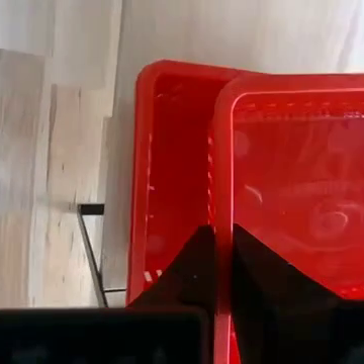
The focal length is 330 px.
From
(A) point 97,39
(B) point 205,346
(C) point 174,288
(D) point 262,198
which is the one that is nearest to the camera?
(B) point 205,346

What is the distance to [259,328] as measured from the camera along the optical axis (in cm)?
6.5

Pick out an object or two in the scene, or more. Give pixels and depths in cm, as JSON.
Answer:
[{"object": "red baskets", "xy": [344, 173], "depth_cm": 18.2}]

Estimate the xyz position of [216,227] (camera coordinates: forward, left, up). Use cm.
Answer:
(9.3, -1.0, -1.3)

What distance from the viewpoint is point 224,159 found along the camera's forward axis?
3.66 inches

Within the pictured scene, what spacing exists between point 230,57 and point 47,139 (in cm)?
20.5

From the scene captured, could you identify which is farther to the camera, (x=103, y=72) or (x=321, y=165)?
(x=103, y=72)

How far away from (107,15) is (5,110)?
0.406 ft

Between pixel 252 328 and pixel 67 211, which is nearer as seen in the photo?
pixel 252 328

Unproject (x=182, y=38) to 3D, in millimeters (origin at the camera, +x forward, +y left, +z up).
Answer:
(328, -1, 143)

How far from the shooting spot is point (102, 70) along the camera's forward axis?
30.7 cm

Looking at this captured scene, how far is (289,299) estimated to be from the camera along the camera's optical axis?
60mm

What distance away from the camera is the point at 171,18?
320 millimetres

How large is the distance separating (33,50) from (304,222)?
25.8 centimetres

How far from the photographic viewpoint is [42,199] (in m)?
0.311

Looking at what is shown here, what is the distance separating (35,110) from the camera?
0.961 ft

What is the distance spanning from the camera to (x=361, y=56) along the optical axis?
41.9cm

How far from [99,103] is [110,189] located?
0.085 meters
